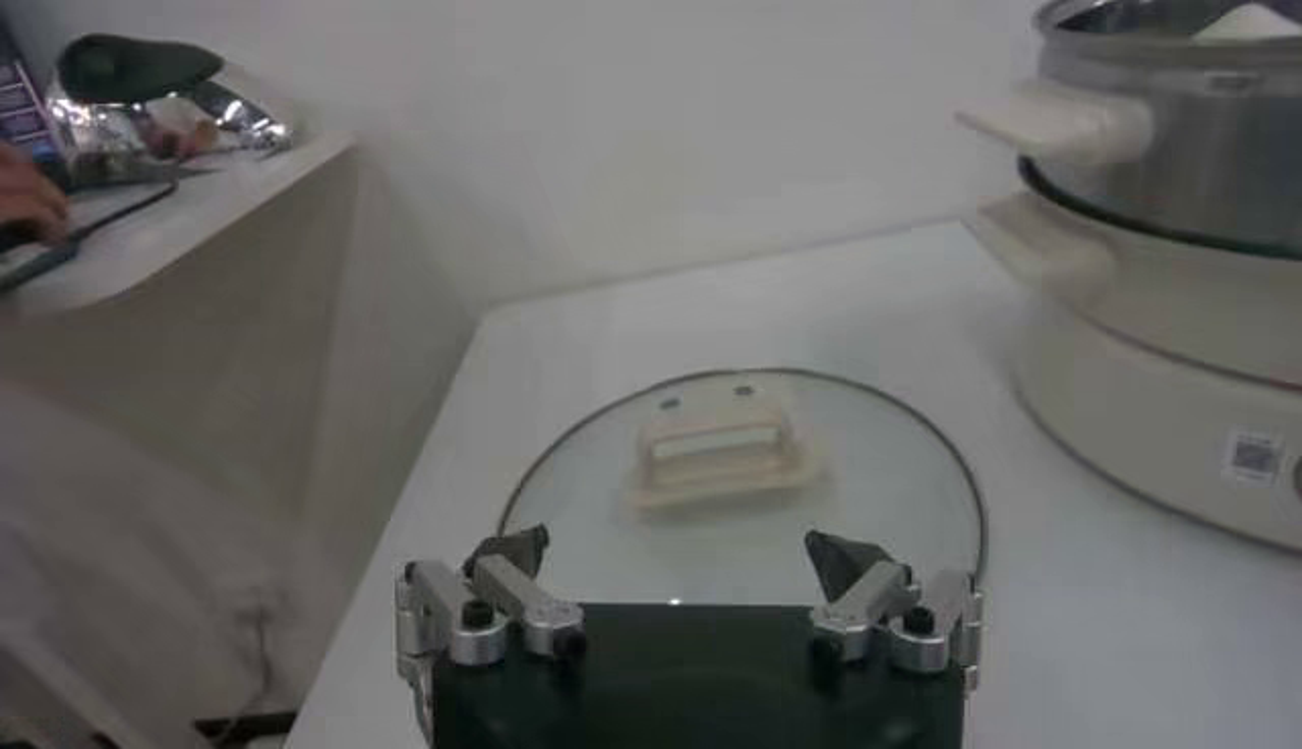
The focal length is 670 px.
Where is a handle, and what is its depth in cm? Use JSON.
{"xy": [1064, 123], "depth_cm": 27.3}
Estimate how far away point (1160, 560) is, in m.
0.313
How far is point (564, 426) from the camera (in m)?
0.504
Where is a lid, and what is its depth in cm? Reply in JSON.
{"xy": [680, 493], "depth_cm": 37.5}
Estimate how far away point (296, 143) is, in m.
0.563
